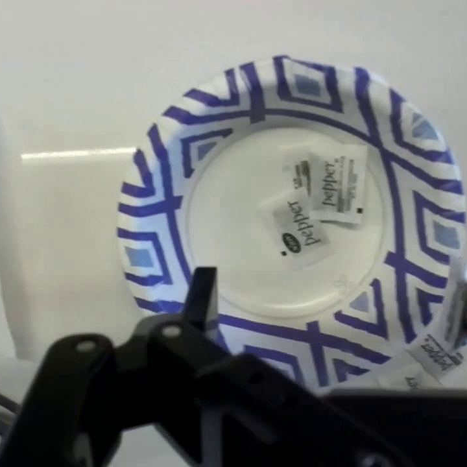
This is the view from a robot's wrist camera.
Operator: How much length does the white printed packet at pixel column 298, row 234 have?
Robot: Looks like 1.6 in.
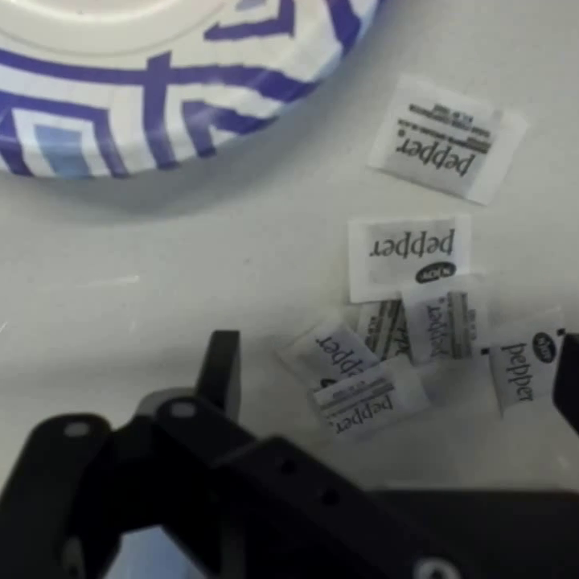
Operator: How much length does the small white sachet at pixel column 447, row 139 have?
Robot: Looks like 1.5 in.
